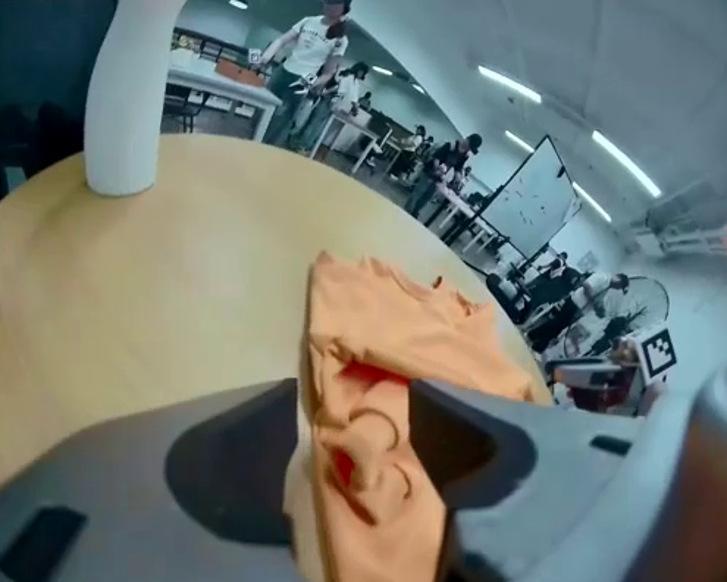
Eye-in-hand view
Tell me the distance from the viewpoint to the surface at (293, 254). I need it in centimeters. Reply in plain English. In camera coordinates, the surface at (293, 254) has a depth of 27.3 cm.
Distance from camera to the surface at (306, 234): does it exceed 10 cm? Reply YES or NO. YES
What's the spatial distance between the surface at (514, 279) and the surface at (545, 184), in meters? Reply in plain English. The straight-line distance between the surface at (514, 279) and the surface at (545, 184) is 0.942 m.
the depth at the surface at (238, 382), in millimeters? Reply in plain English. The surface at (238, 382) is at a depth of 149 mm.
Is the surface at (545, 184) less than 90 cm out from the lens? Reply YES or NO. NO
